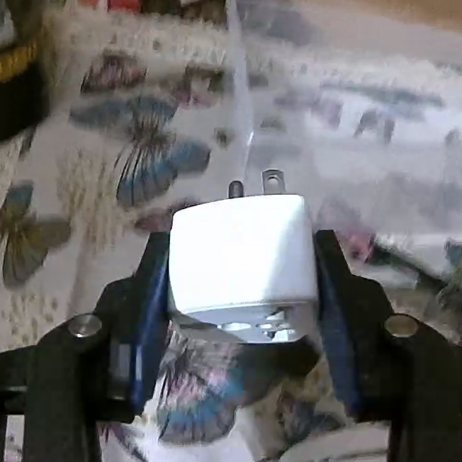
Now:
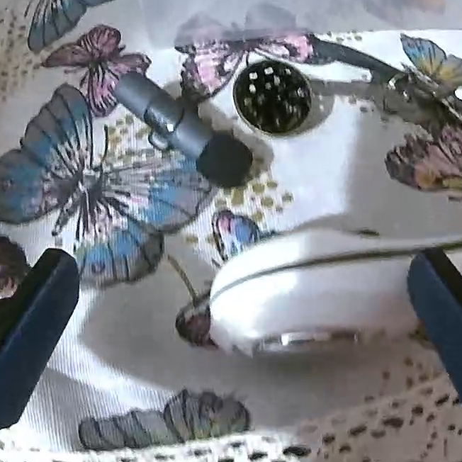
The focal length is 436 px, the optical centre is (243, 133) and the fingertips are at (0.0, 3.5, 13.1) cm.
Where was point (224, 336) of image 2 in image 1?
out of view
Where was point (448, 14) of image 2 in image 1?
out of view
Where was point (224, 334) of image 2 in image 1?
out of view
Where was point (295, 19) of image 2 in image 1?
[360, 216]
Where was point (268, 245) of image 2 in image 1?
[337, 434]
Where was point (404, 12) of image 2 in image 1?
[452, 214]
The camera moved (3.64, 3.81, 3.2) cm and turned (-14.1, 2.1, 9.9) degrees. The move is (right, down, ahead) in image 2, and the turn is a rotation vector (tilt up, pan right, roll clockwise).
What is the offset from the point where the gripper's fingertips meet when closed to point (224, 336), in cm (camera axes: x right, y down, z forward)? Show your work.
In image 1: out of view, so can't triangulate
Depth by eye ~ 11.3 cm
Right of the camera ~ -0.5 cm
Down from the camera ~ 5.7 cm
Offset = (right, down, depth) - fingertips = (-0.5, 5.7, 11.3) - (0.0, 3.5, 13.1) = (-0.5, 2.2, -1.8) cm
If I closed now, would that point be between the fingertips? maybe
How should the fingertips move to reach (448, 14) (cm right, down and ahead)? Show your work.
In image 1: out of view, so can't triangulate
Depth by eye ~ 23.1 cm
Right of the camera ~ 12.1 cm
Down from the camera ~ -7.1 cm
Offset = (right, down, depth) - fingertips = (12.1, -7.1, 23.1) - (0.0, 3.5, 13.1) = (12.1, -10.6, 10.0) cm
If I closed now, would that point be between the fingertips? no
